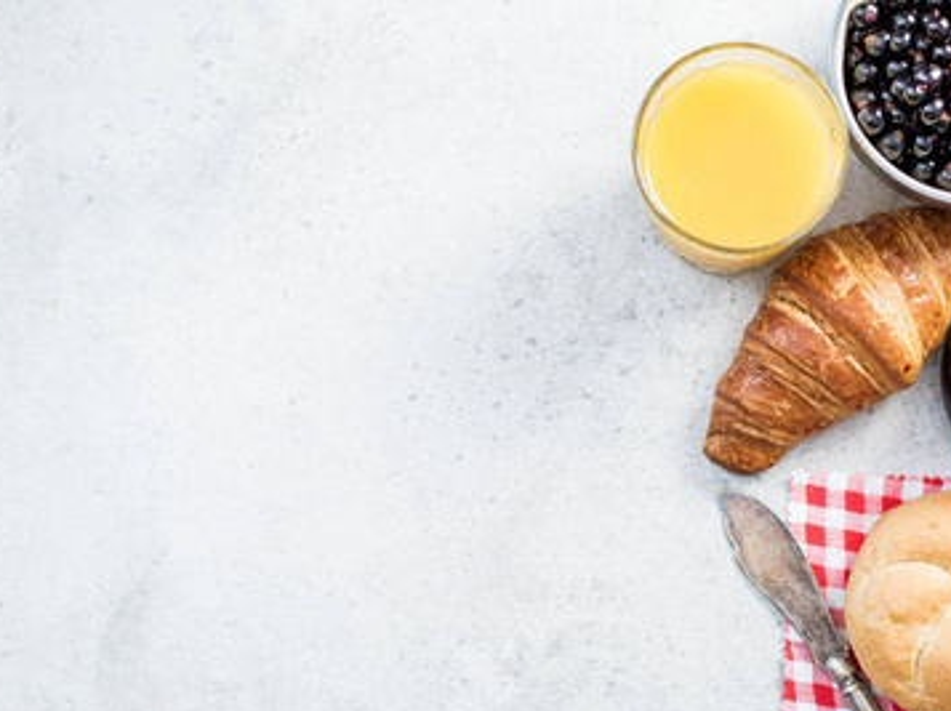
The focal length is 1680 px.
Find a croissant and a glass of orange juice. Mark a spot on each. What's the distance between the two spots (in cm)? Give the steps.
Croissant: pixel (848, 326), depth: about 63.6 cm
Glass of orange juice: pixel (739, 155), depth: about 64.1 cm
Offset in the image plane: about 7.7 cm
Depth offset = 64.1 - 63.6 = 0.5 cm
Total distance = sqrt(offset in the image plane^2 + depth offset^2) = sqrt(7.7^2 + 0.5^2) = 7.7 cm
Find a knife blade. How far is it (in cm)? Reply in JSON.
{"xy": [781, 573], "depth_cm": 66.7}
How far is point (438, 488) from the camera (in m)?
0.692
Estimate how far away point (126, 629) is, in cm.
69.5
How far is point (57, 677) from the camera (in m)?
0.694
